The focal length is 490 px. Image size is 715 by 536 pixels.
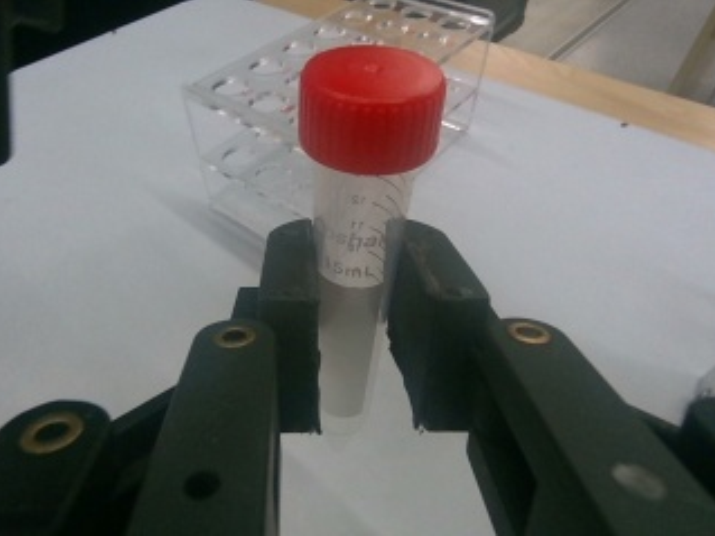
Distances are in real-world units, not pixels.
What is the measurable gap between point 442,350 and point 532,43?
2169mm

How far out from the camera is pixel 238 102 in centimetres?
21.1

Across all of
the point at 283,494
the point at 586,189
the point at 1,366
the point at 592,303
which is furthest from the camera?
the point at 586,189

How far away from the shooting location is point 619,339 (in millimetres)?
221

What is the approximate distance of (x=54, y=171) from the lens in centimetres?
28.4

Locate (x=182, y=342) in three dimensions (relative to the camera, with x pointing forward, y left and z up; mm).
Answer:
(210, 78, -33)

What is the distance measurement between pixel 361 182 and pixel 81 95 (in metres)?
0.361

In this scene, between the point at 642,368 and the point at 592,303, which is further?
the point at 592,303

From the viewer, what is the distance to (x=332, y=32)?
0.263 meters

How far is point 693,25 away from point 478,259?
2.469 metres

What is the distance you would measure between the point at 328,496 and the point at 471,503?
0.050 metres

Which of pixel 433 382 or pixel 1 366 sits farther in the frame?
pixel 1 366

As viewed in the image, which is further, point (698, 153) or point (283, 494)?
point (698, 153)

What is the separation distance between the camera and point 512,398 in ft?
0.220

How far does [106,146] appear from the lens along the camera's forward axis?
303 mm

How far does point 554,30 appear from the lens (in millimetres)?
2034

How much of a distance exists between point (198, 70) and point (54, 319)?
0.239 meters

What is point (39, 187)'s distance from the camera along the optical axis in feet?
0.901

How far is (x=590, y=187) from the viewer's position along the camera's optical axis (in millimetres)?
288

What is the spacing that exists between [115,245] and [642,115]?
37.8 centimetres

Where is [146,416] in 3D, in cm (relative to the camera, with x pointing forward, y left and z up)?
(6.2, 2.8, -2.0)

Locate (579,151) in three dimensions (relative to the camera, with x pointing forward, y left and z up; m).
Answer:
(0.310, -0.136, 0.072)

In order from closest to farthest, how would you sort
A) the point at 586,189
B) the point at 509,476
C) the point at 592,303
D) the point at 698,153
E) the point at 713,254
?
1. the point at 509,476
2. the point at 592,303
3. the point at 713,254
4. the point at 586,189
5. the point at 698,153
